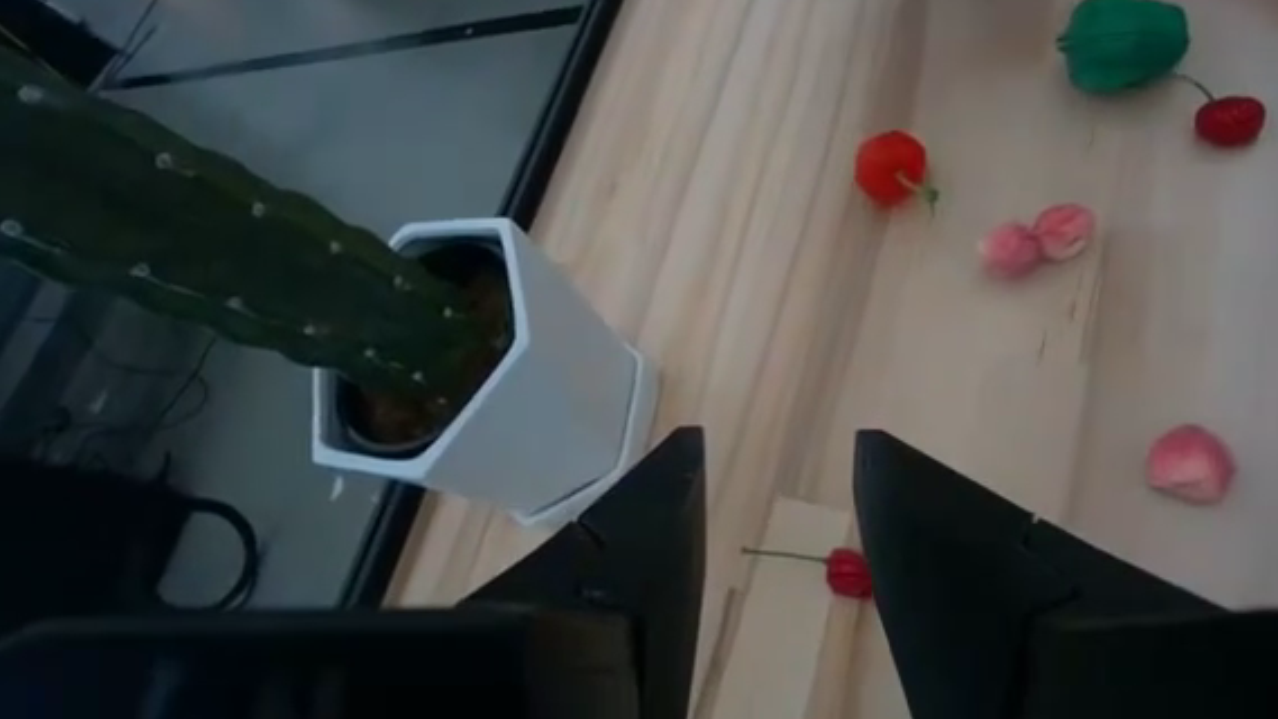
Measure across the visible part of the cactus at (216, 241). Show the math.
True size ≈ 5.6 cm
Endpoints: (180, 317), (249, 173)
Apparent size = √((249 - 180)² + (317 - 173)²) = 160 px
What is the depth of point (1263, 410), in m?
0.297
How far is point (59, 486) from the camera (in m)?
1.806
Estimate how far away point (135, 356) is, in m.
2.492
